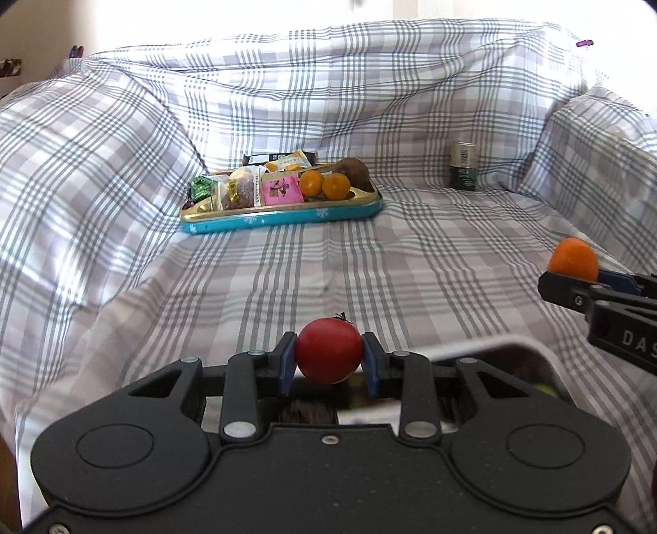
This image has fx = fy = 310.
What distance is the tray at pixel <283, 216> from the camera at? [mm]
I'd estimate 414 millimetres.
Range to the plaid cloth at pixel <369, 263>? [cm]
It's roughly 34.5 centimetres from the lens.
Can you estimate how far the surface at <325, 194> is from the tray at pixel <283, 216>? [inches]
About 2.5 inches.
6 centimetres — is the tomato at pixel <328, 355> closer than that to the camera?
nope
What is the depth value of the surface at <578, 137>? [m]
0.368 metres or so.
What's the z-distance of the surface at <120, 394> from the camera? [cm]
The surface at <120, 394> sits about 6.3 centimetres away.
